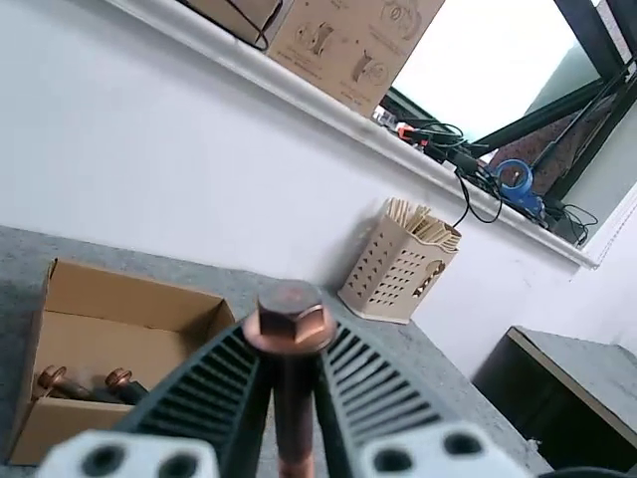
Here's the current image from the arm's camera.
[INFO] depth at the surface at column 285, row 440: 12.4 cm.
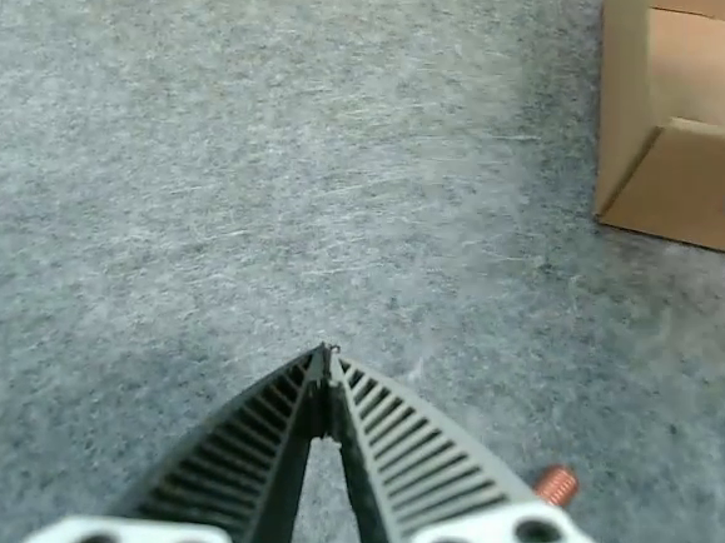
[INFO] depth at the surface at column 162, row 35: 26.2 cm.
